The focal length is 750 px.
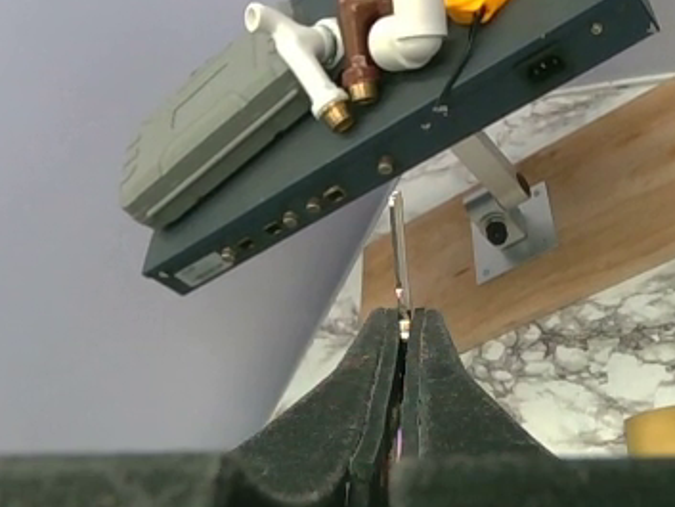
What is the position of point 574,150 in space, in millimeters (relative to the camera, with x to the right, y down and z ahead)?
(265, -116, 813)

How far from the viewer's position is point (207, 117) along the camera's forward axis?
0.60m

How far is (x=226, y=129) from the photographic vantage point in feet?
1.93

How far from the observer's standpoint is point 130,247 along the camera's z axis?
89.2 centimetres

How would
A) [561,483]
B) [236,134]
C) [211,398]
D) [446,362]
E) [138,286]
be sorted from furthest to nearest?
[211,398]
[138,286]
[236,134]
[446,362]
[561,483]

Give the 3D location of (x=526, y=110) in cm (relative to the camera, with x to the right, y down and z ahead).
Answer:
(24.1, -18.3, 93.3)

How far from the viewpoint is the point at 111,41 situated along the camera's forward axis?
0.87 metres

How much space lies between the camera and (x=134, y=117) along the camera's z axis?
0.89 m

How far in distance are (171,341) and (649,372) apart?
552 mm

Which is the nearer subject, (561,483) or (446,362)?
(561,483)

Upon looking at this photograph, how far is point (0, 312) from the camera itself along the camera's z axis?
81.5 centimetres

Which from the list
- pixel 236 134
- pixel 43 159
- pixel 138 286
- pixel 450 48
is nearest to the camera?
pixel 450 48

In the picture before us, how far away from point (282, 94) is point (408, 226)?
0.41 metres

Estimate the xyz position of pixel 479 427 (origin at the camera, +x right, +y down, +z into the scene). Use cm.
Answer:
(1.6, 2.0, 8.6)

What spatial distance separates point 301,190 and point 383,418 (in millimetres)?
470

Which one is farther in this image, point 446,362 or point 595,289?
point 595,289

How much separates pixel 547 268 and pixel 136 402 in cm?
49.1

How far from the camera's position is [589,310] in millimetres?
694

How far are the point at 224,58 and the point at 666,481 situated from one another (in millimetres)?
648

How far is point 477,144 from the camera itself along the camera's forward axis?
2.298ft

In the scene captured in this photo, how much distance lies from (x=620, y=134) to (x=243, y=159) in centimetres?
41.5

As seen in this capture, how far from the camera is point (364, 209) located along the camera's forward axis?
108.2 cm

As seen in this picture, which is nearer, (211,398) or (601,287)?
(601,287)
